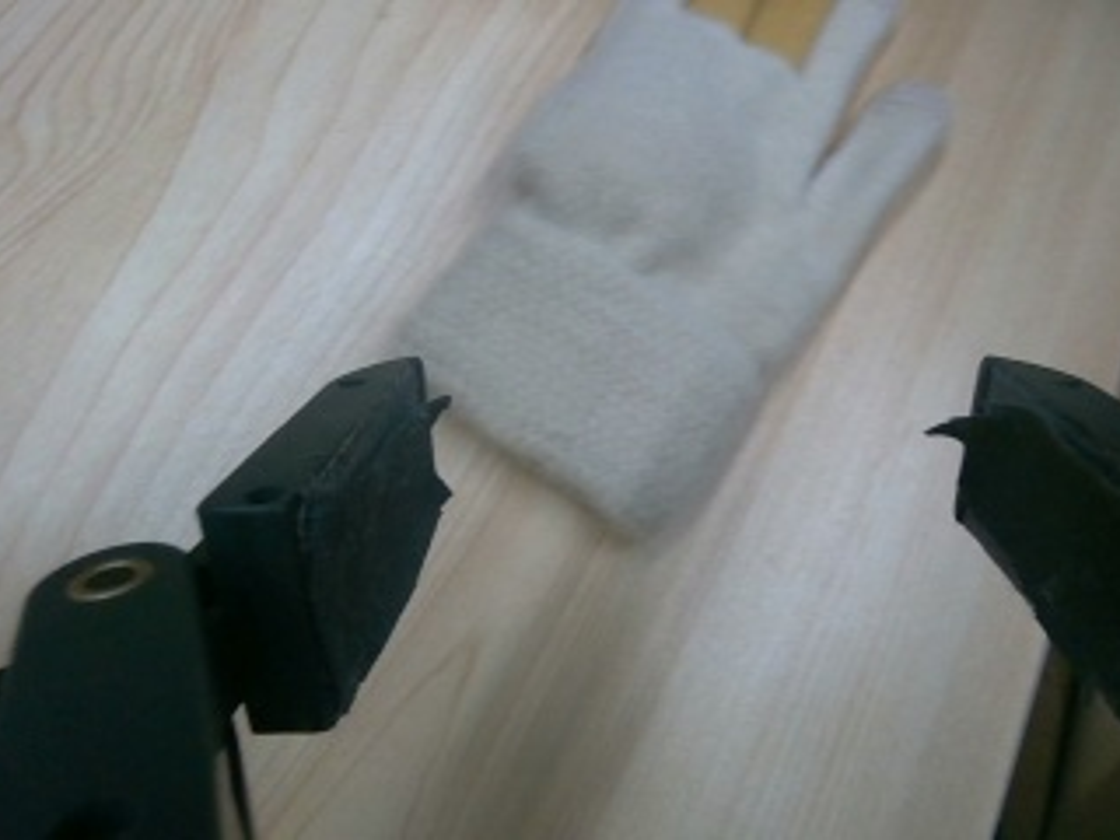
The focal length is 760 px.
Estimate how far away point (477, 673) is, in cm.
16.4
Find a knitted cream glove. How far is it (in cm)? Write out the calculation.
Pixel: (607, 327)
Edge pixels: (532, 115), (823, 309)
Span in pixels = √((823 - 532)² + (309 - 115)²) = 350 px
True span ≈ 8.7 cm
Distance from the camera = focal length × true span / span in pixels = 760 × 8.7 / 350 = 18.9 cm
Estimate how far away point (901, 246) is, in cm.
21.8
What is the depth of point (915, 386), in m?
0.206
